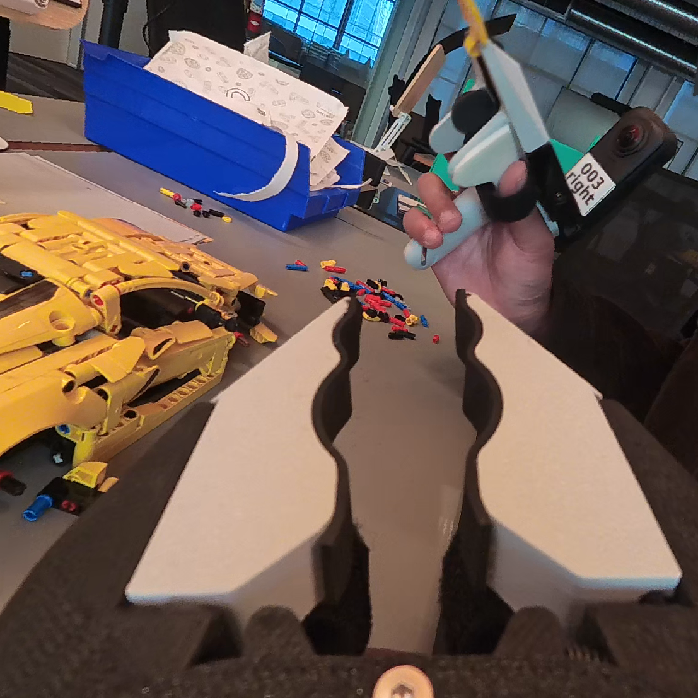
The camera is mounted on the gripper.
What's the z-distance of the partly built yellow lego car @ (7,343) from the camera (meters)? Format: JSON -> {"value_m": 0.198}
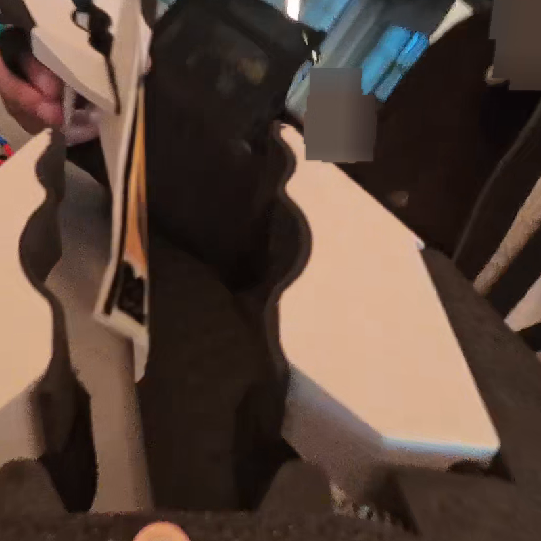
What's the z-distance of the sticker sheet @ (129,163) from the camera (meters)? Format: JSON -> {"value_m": 0.164}
